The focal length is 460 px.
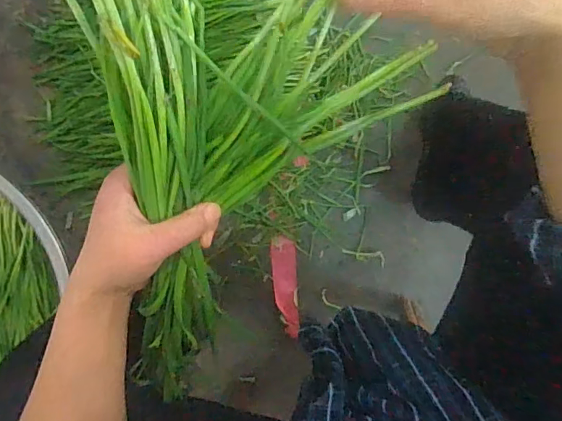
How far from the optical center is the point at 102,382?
321mm

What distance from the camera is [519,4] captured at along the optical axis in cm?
22.7

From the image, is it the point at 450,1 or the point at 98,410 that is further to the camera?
the point at 98,410

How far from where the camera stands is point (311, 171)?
811mm

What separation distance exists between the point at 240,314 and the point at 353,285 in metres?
0.210

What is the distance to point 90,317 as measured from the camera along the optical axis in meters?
0.315

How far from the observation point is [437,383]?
1.301 ft

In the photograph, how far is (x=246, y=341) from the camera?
0.829 metres

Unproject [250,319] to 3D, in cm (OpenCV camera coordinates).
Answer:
(-5.6, 19.8, 83.2)

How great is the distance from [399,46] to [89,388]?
0.710m

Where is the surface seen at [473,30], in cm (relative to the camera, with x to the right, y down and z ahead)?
(9.8, -9.2, 23.4)

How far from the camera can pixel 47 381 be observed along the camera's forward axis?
312 mm

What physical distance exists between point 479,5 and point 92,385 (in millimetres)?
331

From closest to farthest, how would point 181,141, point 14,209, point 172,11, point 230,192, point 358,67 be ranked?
1. point 172,11
2. point 181,141
3. point 230,192
4. point 14,209
5. point 358,67

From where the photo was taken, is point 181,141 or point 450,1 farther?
point 181,141

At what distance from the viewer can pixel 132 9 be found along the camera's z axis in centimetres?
22.0

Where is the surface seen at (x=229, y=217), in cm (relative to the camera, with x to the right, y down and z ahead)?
(-9.1, 1.2, 82.1)

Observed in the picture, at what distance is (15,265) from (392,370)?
1.947 feet

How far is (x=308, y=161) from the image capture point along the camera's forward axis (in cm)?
80.6

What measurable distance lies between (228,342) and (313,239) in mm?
241

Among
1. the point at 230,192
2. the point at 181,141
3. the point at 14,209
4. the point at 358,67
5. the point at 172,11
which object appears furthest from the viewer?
the point at 358,67

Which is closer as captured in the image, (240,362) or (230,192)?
(230,192)

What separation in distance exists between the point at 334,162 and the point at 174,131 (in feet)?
1.875
